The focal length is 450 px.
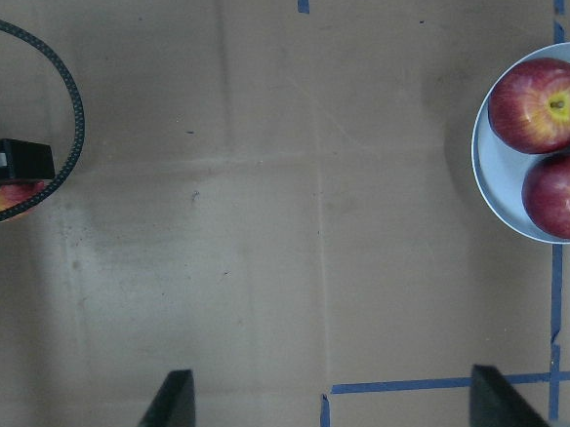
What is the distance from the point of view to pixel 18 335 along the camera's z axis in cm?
46.4

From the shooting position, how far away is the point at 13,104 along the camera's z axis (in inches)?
17.14

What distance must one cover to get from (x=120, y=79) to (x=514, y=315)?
1.475ft

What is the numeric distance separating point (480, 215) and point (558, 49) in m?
0.163

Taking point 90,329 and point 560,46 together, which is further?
point 90,329

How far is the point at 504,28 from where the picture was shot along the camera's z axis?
1.357 ft

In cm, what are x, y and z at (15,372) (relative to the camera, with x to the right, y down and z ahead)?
(-27.8, 16.5, 47.0)

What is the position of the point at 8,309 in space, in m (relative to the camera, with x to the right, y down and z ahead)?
(-0.279, 0.097, 0.461)

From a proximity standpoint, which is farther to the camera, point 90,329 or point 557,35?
point 90,329

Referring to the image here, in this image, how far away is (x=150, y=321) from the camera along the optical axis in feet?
1.510

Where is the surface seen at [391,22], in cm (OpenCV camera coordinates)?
(9.8, -17.6, 41.6)

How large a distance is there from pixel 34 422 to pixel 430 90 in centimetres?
52.4

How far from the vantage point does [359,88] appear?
0.425m

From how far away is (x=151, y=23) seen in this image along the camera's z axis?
16.62 inches

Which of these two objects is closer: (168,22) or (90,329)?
(168,22)

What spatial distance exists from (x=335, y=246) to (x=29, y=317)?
316 millimetres

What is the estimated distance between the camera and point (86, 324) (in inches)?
18.18

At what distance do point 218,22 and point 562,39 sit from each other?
0.319 meters

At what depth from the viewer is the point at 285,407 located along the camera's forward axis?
18.51 inches

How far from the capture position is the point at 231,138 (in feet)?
1.425

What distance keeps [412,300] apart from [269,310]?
143mm
